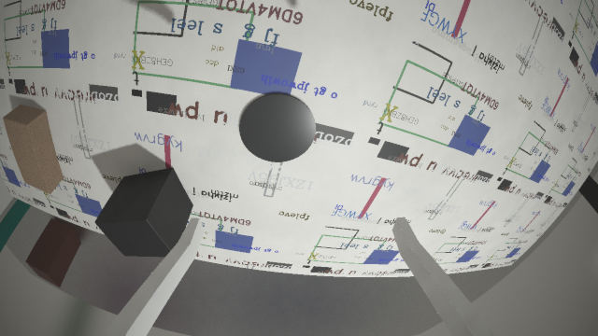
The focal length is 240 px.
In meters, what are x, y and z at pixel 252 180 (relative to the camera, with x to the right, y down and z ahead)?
(-0.061, 0.017, 0.319)

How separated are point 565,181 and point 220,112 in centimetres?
84.2

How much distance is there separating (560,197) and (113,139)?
1050 mm

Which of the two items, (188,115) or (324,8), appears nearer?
(324,8)

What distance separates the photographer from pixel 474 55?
8.71 inches

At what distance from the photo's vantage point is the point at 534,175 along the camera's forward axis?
355mm

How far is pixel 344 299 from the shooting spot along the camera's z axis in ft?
7.552

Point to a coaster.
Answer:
(277, 127)

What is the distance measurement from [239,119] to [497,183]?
0.458 meters

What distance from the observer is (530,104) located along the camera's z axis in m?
0.257

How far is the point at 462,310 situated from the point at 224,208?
1.079 feet

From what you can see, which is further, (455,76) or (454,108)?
(454,108)

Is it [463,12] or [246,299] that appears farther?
[246,299]

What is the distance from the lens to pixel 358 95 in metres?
0.255

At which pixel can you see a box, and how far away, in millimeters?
(146, 214), 230 millimeters

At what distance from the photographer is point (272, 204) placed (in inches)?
13.67

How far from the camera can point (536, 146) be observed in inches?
12.09

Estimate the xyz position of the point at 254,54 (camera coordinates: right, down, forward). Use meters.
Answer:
(-0.044, -0.113, 0.223)

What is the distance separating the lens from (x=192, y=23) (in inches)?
7.74
